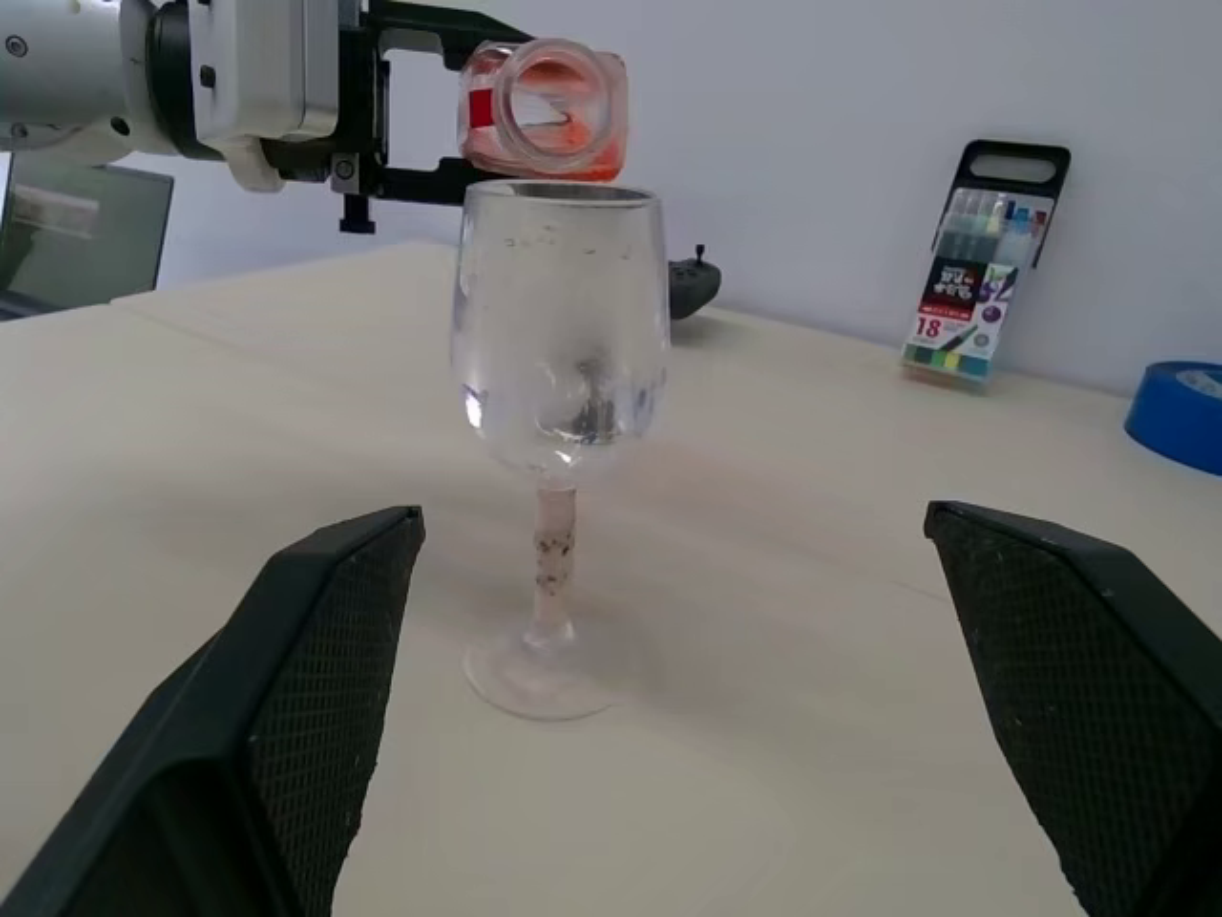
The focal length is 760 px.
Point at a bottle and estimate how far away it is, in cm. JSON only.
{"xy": [545, 100], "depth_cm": 26.1}
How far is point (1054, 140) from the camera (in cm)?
58.9
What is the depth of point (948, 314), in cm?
59.1
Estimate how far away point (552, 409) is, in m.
0.227
